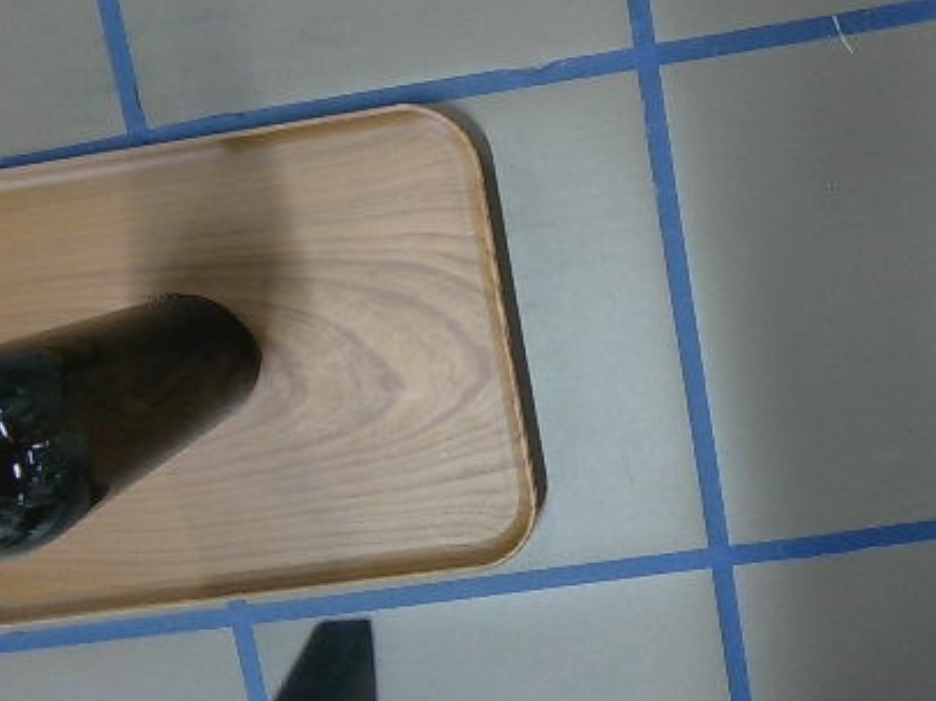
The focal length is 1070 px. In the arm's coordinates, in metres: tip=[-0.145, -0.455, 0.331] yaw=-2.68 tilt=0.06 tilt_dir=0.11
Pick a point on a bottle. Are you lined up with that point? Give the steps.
Bottle: at (51, 441)
Spot straight below the gripper: (685, 314)
Gap right in the image ~ -0.212 m
Gap up in the image ~ -0.016 m
Image right, in the arm's axes = (cos(yaw), sin(yaw)) = (cos(-2.68), sin(-2.68)) = (-0.895, -0.445)
Image up, in the arm's axes = (-sin(yaw), cos(yaw)) = (0.445, -0.895)
Move = gap right * image right + gap up * image up = -0.212 * (-0.895, -0.445) + (-0.016) * (0.445, -0.895) = (0.183, 0.109) m
Target = tip + move = (-0.145, -0.455) + (0.183, 0.109) = (0.038, -0.346) m
Distance to move = sqrt(0.183**2 + 0.109**2) = 0.213 m
Lined up (within 0.02 m)? 0.213 >= 0.02, so no
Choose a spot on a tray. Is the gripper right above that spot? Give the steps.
Tray: at (374, 280)
Spot straight below the gripper: (685, 314)
Gap right in the image ~ -0.147 m
Gap up in the image ~ 0.019 m
Image right, in the arm's axes = (cos(yaw), sin(yaw)) = (cos(-2.68), sin(-2.68)) = (-0.895, -0.445)
Image up, in the arm's axes = (-sin(yaw), cos(yaw)) = (0.445, -0.895)
Move = gap right * image right + gap up * image up = -0.147 * (-0.895, -0.445) + 0.019 * (0.445, -0.895) = (0.140, 0.048) m
Target = tip + move = (-0.145, -0.455) + (0.140, 0.048) = (-0.005, -0.407) m
Distance to move = sqrt(0.140**2 + 0.048**2) = 0.148 m
Lined up (within 0.02 m)? 0.148 >= 0.02, so no
